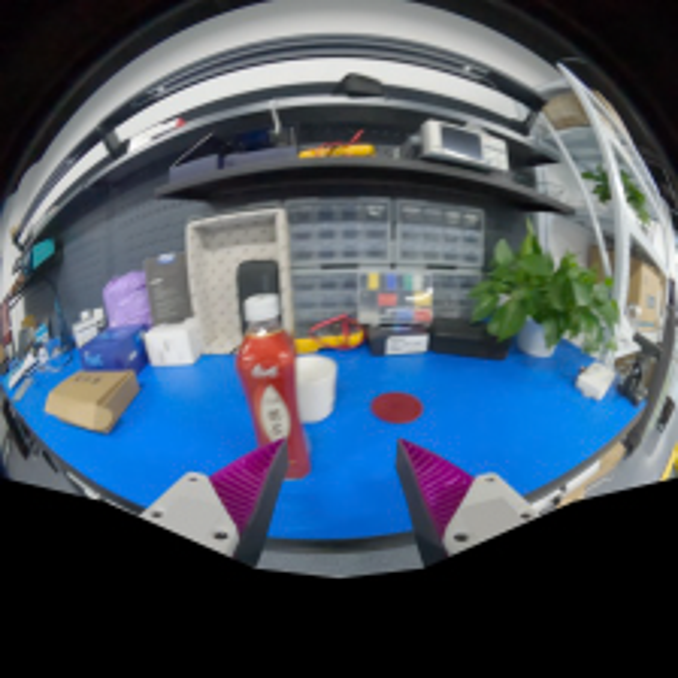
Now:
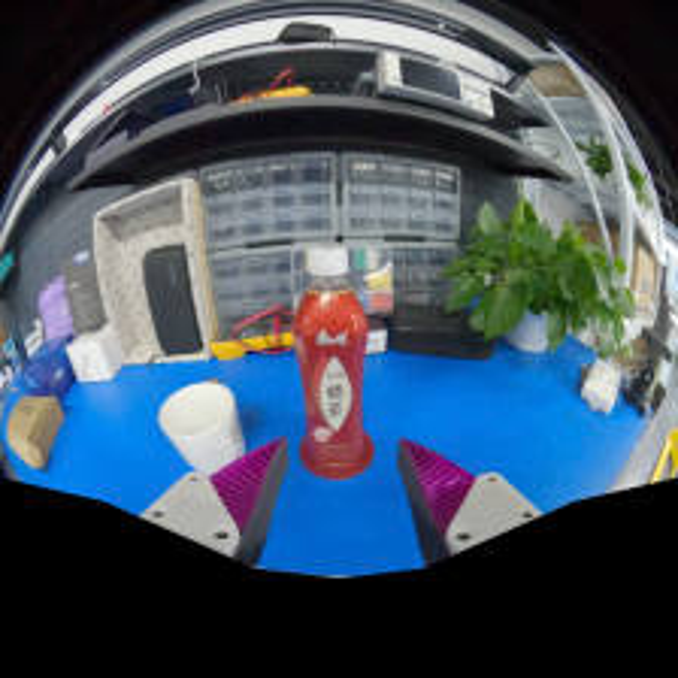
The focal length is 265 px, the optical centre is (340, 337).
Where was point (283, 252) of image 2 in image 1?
[350, 274]
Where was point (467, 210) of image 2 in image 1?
[490, 242]
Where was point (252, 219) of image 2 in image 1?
[327, 246]
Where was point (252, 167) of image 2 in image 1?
[328, 206]
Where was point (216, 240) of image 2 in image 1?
[297, 260]
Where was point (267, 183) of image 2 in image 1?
[339, 219]
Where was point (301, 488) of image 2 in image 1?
[380, 428]
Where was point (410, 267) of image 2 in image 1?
[445, 290]
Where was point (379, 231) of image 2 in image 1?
[422, 261]
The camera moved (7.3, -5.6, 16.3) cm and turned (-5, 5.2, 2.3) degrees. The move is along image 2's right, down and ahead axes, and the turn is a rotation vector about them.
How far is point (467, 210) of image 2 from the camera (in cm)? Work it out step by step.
Same point in image 1: (490, 242)
Lens distortion: too large to triangulate
Estimated depth: about 64.7 cm
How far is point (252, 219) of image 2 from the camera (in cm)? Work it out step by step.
Same point in image 1: (327, 246)
Lens distortion: too large to triangulate
Estimated depth: about 47.4 cm
